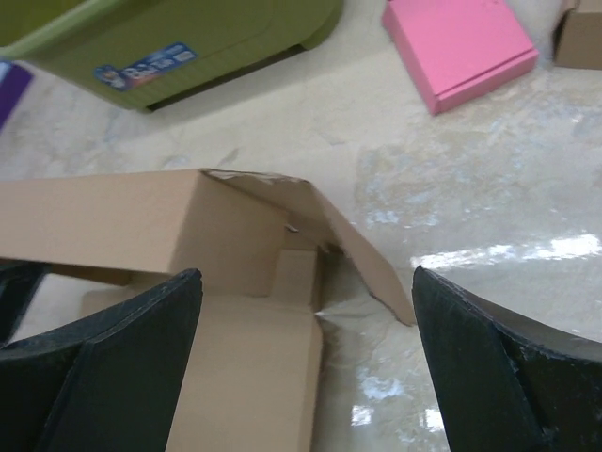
Pushing the box at pixel [256, 231] to the green tub at pixel [136, 52] moves it, in depth from the camera, farther
camera-frame move from the pink block at pixel [463, 47] to the box at pixel [256, 231]: 165 mm left, 156 mm down and 78 mm back
Best lateral move for the gripper to clear the green tub at pixel [136, 52]: right.
Toward the green tub at pixel [136, 52], the box at pixel [256, 231] must move in the image in this vertical direction: up.
